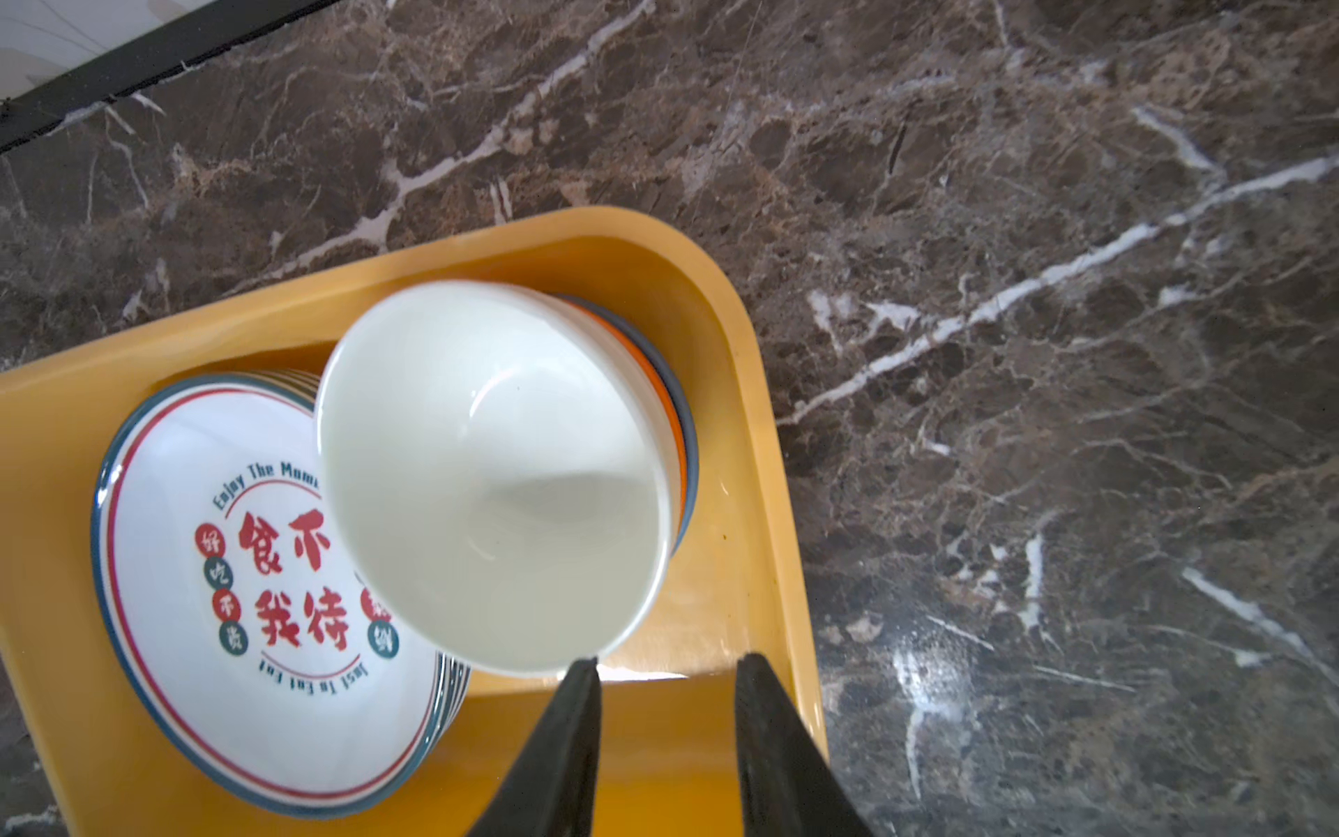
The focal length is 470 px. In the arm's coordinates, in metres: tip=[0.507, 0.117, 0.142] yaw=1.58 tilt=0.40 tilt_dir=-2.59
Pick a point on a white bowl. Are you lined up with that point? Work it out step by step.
White bowl: at (499, 472)
Going straight down, the gripper lands at: (721, 497)
Gap right in the picture ≈ -0.082 m
Gap up in the picture ≈ 0.017 m
Picture right, in the arm's axes = (cos(yaw), sin(yaw)) = (cos(1.58), sin(1.58)) = (-0.009, 1.000)
Picture up, in the arm's axes = (-sin(yaw), cos(yaw)) = (-1.000, -0.009)
Move = gap right × picture right + gap up × picture up = -0.082 × (-0.009, 1.000) + 0.017 × (-1.000, -0.009) = (-0.016, -0.082) m
Goal = tip + move = (0.507, 0.117) + (-0.016, -0.082) = (0.491, 0.035) m
Distance to move = √((-0.016)² + (-0.082)²) = 0.084 m
Lined up (within 0.02 m)? 0.084 ≥ 0.02, so no
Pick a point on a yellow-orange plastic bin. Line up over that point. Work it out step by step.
Yellow-orange plastic bin: at (611, 257)
Going straight down, the gripper lands at: (721, 497)
Gap right in the picture ≈ -0.030 m
Gap up in the picture ≈ 0.089 m
Picture right, in the arm's axes = (cos(yaw), sin(yaw)) = (cos(1.58), sin(1.58)) = (-0.009, 1.000)
Picture up, in the arm's axes = (-sin(yaw), cos(yaw)) = (-1.000, -0.009)
Move = gap right × picture right + gap up × picture up = -0.030 × (-0.009, 1.000) + 0.089 × (-1.000, -0.009) = (-0.089, -0.031) m
Goal = tip + move = (0.507, 0.117) + (-0.089, -0.031) = (0.418, 0.086) m
Distance to move = √((-0.089)² + (-0.031)²) = 0.094 m
Already lined up (within 0.02 m)? 0.094 ≥ 0.02, so no
